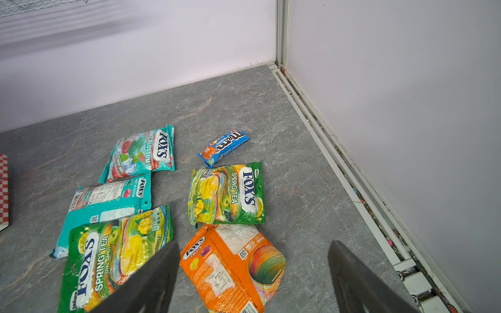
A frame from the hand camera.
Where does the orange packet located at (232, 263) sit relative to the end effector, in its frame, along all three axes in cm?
left by 2.9, down by 16.9 and forward by 10.0

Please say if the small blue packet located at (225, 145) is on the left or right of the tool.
left

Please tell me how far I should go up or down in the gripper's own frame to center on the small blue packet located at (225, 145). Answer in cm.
down by 7.9

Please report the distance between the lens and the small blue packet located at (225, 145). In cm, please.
39.3

